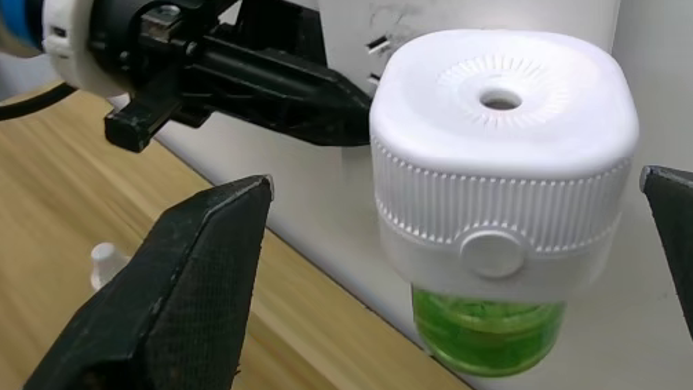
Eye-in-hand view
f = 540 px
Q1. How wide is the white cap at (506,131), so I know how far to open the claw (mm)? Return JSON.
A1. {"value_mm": 48}

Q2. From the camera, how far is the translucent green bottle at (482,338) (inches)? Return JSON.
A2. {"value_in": 5.2}

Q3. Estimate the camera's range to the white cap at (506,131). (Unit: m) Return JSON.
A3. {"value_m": 0.101}

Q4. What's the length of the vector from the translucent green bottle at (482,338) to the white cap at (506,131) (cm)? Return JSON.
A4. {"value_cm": 6.0}

